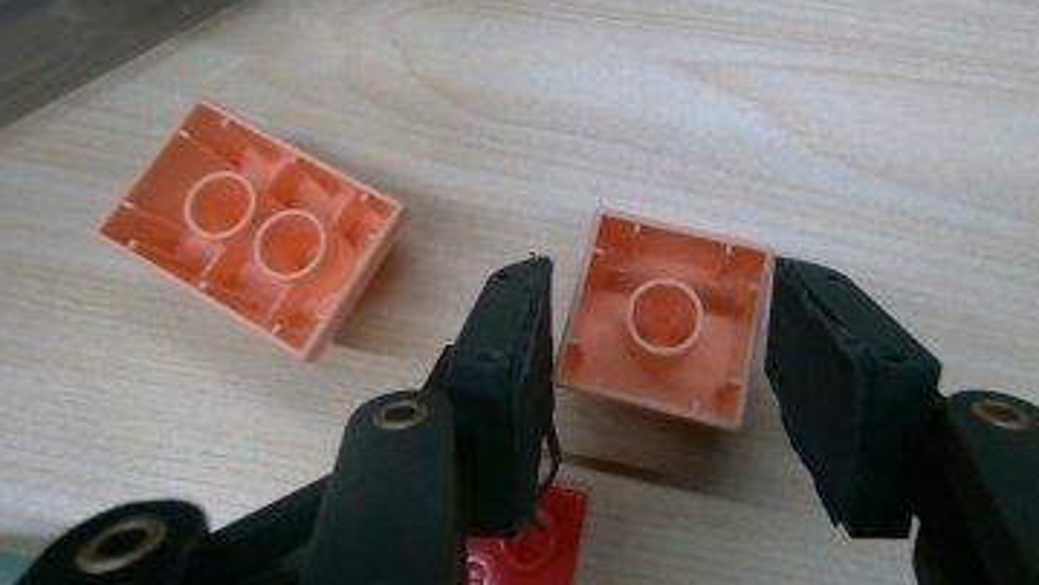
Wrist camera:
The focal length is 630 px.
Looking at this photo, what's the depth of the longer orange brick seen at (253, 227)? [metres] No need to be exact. 0.12 metres
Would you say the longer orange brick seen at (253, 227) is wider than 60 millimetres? no
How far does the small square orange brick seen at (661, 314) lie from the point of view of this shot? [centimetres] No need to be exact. 10 centimetres
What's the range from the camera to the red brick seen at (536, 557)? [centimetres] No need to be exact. 10 centimetres
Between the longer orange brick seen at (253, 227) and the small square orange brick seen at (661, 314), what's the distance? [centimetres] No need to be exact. 8 centimetres
